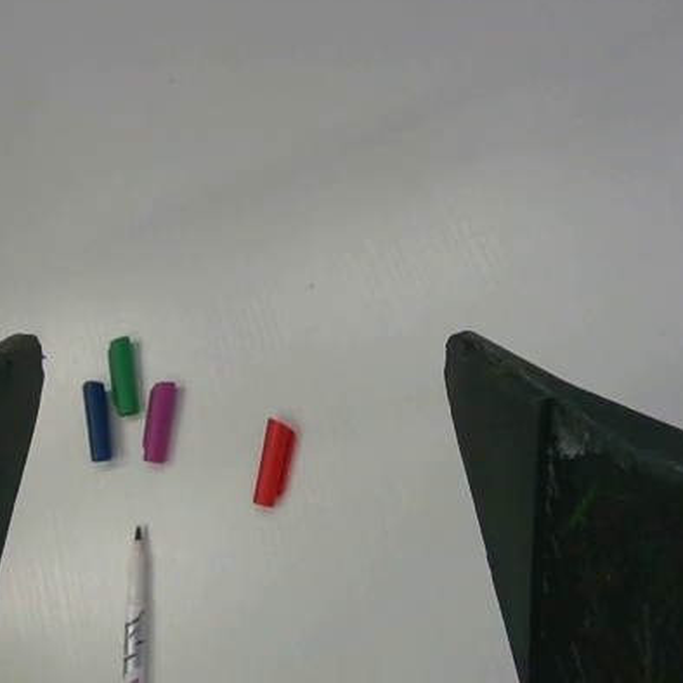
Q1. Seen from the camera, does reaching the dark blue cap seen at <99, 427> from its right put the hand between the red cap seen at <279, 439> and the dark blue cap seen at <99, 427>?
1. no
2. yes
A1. 2. yes

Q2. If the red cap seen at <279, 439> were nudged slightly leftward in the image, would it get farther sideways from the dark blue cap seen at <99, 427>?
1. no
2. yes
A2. 1. no

